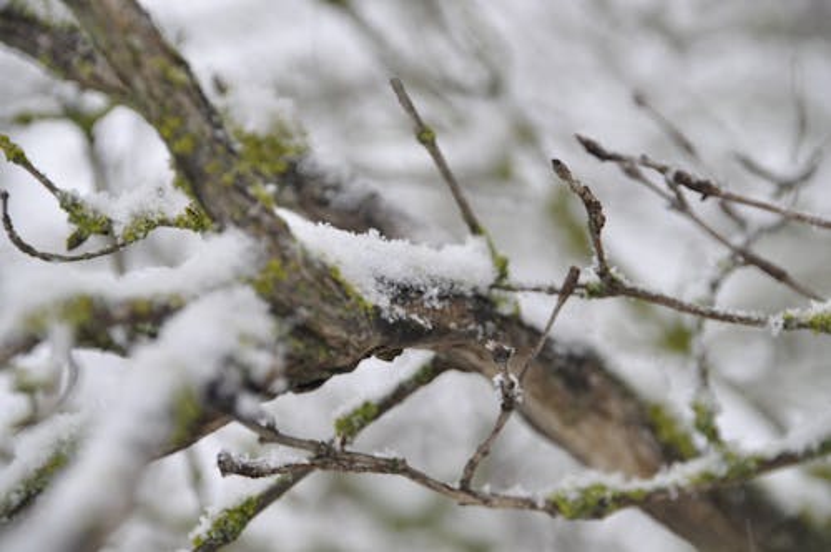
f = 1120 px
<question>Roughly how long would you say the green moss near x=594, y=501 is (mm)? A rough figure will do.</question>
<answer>36</answer>
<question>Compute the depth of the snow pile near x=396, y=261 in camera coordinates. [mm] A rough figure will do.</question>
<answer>369</answer>
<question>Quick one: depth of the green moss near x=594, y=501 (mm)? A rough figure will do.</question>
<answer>436</answer>
